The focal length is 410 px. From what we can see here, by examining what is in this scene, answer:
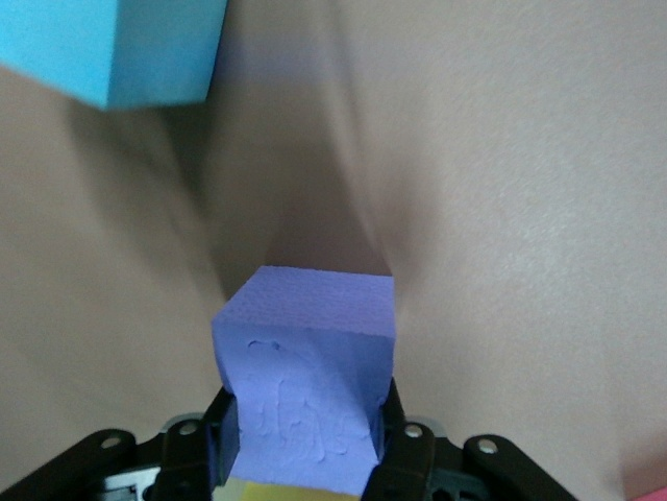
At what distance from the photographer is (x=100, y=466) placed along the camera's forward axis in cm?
10.0

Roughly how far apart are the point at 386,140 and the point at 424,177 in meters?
0.021

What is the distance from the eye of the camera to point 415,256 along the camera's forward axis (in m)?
0.169

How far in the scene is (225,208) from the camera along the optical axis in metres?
0.173

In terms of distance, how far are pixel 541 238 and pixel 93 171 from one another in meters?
0.190

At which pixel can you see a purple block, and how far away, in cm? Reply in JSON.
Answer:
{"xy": [307, 350], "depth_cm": 12.5}

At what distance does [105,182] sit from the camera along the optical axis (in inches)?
6.98

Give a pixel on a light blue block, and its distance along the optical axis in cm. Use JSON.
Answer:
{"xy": [116, 47], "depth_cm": 9.9}

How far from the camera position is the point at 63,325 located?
0.215 meters

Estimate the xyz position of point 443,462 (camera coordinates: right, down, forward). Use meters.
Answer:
(0.029, 0.056, 0.108)

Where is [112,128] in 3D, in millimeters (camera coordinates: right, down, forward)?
(-94, -53, 167)

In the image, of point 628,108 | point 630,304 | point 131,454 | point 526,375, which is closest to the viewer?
point 131,454

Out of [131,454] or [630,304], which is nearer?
[131,454]

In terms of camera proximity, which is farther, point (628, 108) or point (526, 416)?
point (526, 416)

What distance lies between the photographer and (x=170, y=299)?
0.647ft

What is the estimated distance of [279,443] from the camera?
0.137m

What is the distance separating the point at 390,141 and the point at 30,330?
21.7 centimetres

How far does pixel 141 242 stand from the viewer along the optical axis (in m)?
0.187

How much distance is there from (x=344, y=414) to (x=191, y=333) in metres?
0.106
